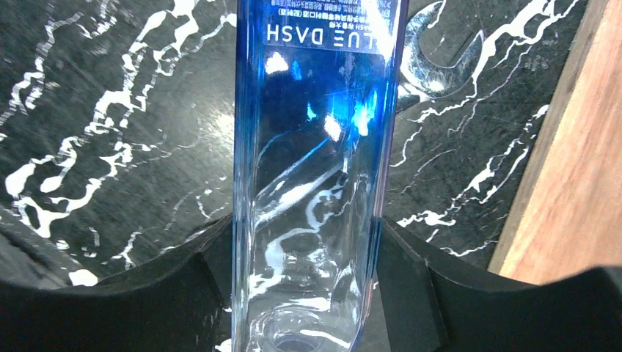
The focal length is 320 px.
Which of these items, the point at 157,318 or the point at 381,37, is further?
the point at 381,37

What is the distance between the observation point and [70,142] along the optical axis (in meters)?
0.19

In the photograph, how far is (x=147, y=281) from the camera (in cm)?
6.9

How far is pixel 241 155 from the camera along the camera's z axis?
4.53 inches

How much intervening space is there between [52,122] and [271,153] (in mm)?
157

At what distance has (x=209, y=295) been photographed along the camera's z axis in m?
0.10

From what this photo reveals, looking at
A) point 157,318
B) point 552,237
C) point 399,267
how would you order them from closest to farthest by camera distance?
1. point 157,318
2. point 399,267
3. point 552,237

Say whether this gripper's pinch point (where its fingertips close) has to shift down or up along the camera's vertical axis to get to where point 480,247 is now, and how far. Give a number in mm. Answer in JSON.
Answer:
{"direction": "down", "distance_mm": 28}

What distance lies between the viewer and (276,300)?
0.12 metres

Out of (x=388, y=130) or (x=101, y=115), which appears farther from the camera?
(x=101, y=115)

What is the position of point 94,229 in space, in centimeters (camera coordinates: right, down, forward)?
(-14.2, 3.3, 20.6)

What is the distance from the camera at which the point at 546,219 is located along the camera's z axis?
197mm

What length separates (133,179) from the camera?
0.20m

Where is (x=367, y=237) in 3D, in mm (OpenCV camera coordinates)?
(22, 23, 122)

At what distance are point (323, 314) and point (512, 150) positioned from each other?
0.519ft

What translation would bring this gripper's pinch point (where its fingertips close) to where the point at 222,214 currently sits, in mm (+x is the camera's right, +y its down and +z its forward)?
(-55, 4, 56)

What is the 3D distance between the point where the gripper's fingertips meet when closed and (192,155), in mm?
89

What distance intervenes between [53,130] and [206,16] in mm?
114

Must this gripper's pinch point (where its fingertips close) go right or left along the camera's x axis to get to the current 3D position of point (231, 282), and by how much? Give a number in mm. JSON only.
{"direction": "left", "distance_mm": 29}

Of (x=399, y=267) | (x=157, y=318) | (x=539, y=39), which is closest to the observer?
(x=157, y=318)

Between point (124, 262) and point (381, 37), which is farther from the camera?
point (124, 262)

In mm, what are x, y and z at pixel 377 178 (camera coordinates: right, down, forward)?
(25, 0, 120)

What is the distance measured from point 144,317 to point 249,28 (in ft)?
0.29

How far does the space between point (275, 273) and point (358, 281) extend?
0.03 metres

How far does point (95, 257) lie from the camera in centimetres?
21.2

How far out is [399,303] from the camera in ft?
0.34

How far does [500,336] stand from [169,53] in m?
0.19
